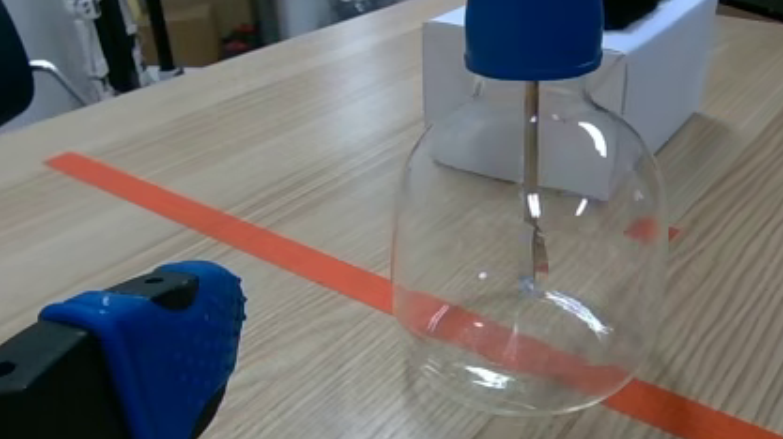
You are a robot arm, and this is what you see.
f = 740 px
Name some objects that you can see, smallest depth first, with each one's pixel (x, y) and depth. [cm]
1. clear glass bottle: [513, 293]; 21.4 cm
2. cardboard box: [196, 38]; 194.7 cm

